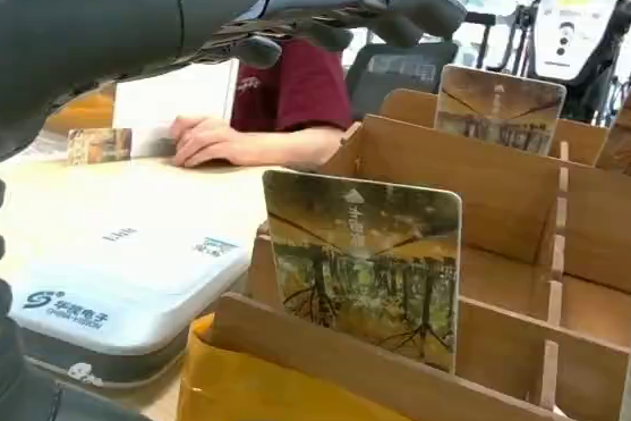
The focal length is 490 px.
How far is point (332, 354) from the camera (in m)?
0.126
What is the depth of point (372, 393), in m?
0.123
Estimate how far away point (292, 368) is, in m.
0.131
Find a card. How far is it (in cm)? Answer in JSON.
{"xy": [364, 235], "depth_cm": 12.3}
